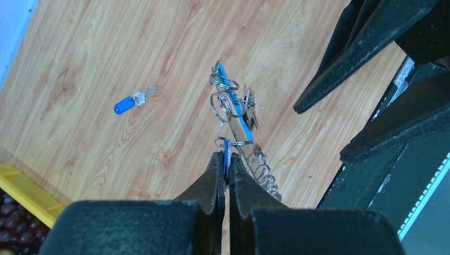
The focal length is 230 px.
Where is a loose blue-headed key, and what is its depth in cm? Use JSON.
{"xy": [130, 102], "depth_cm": 45.0}
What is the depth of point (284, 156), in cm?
39.7
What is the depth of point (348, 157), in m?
0.132
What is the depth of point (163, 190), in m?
0.441
